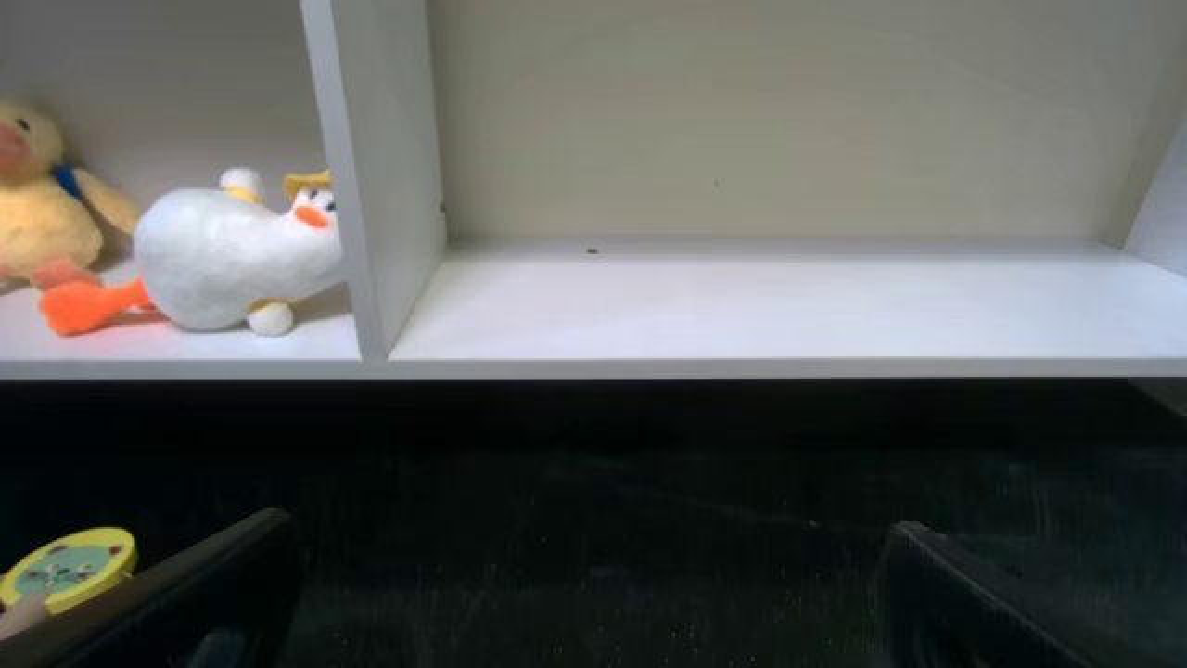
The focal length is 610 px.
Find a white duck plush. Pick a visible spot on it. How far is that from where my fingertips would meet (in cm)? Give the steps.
Where the fingertips would meet: pixel (592, 526), depth ≈ 9.9 cm
White duck plush: pixel (236, 258), depth ≈ 31.4 cm
Ahead = object depth − fingertip depth = 31.4 − 9.9 = 21.5 cm
Right of the fingertips ≈ -18.4 cm
Down from the fingertips ≈ -7.3 cm
Straight-line distance = √(ahead² + right² + down²) = √(21.5² + (-18.4)² + (-7.3)²) = 29.2 cm
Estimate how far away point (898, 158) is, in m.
0.463
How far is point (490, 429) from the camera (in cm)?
41.2
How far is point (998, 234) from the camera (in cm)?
49.6
